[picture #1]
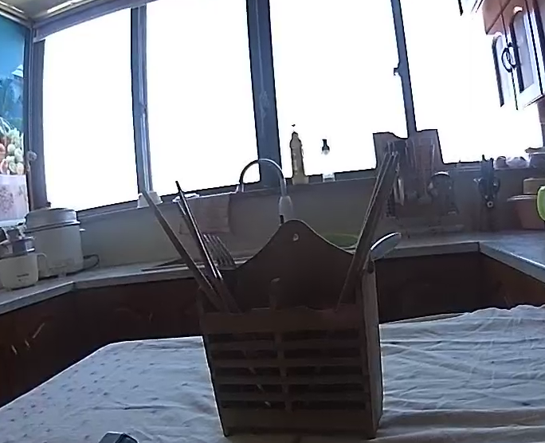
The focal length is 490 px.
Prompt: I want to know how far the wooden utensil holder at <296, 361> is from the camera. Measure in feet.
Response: 1.3 ft

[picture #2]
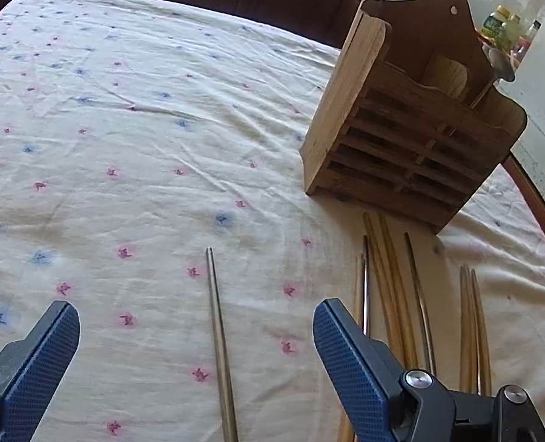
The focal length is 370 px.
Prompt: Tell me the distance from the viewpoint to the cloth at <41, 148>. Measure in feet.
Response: 0.7 ft

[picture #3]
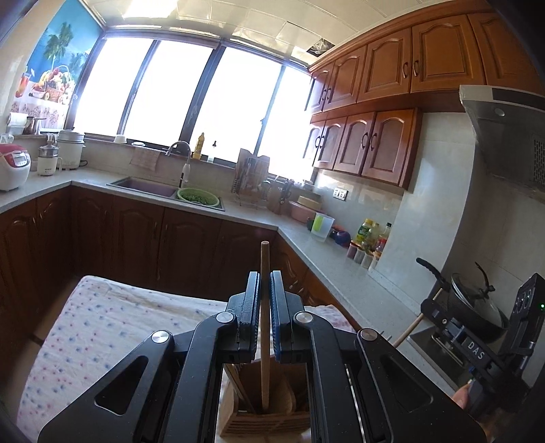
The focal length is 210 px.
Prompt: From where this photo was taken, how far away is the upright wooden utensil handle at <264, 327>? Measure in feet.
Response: 0.4 ft

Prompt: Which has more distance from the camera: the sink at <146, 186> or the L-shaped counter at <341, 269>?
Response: The sink

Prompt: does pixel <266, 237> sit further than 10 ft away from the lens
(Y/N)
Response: N

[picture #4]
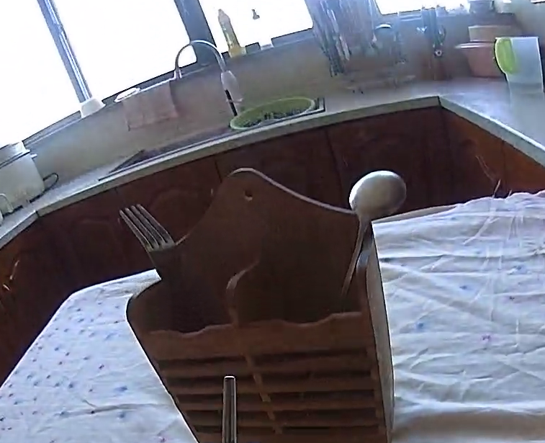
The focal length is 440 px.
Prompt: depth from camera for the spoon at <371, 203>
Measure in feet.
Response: 0.9 ft

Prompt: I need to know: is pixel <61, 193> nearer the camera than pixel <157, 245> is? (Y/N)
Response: N

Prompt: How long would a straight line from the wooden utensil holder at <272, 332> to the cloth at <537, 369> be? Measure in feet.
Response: 0.7 ft

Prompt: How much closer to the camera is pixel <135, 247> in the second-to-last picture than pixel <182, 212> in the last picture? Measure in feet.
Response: 1.0 ft

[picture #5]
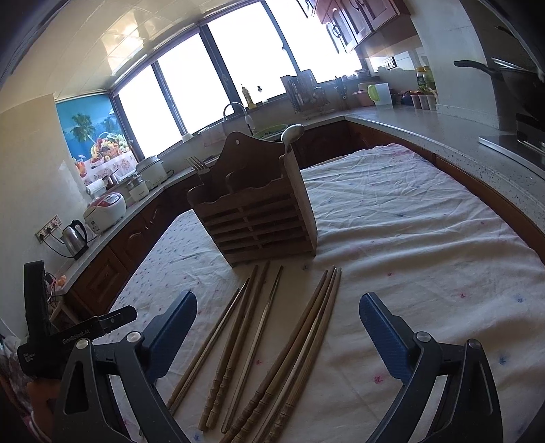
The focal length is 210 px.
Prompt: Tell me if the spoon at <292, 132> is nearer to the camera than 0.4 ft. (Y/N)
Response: N

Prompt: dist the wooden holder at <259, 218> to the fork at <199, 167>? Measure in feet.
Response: 0.4 ft

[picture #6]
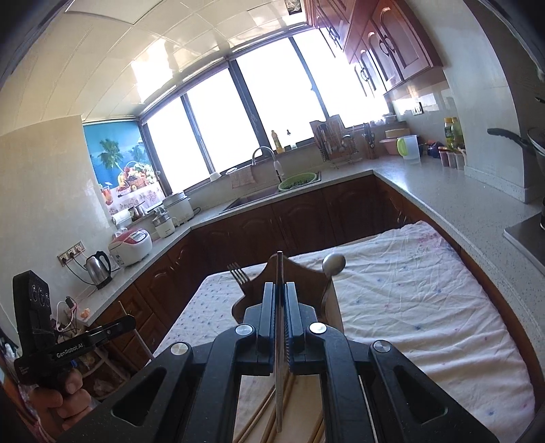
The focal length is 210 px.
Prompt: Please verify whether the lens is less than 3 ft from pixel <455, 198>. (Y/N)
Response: Y

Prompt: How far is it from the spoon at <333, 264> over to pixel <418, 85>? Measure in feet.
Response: 4.2 ft

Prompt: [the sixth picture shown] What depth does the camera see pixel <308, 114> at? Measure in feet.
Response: 5.8 ft

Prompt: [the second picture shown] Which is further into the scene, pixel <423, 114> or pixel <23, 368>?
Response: Pixel <423, 114>

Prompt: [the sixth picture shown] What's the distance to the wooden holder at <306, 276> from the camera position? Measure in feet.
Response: 1.0 ft

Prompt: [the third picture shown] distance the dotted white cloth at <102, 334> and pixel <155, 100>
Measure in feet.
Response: 6.4 ft

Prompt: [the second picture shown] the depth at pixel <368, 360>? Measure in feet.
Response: 0.3 ft

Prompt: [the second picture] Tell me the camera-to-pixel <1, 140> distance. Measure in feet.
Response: 0.7 ft

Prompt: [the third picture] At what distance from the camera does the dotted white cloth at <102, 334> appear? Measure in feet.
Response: 0.9 ft

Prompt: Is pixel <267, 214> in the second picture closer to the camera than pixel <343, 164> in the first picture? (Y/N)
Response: Y

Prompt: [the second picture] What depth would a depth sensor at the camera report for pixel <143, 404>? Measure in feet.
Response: 0.5 ft

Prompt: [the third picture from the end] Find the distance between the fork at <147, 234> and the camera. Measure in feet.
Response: 1.0 ft

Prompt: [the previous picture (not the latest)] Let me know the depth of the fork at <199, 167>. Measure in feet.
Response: 1.0 ft

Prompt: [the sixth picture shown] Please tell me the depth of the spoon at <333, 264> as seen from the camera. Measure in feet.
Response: 0.9 ft

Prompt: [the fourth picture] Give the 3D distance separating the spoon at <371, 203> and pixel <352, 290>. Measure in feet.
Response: 0.2 ft

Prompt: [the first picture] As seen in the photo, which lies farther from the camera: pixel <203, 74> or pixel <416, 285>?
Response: Pixel <203, 74>

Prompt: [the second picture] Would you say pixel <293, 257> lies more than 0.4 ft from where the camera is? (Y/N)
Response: Y

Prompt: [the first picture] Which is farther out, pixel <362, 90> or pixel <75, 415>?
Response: Pixel <362, 90>

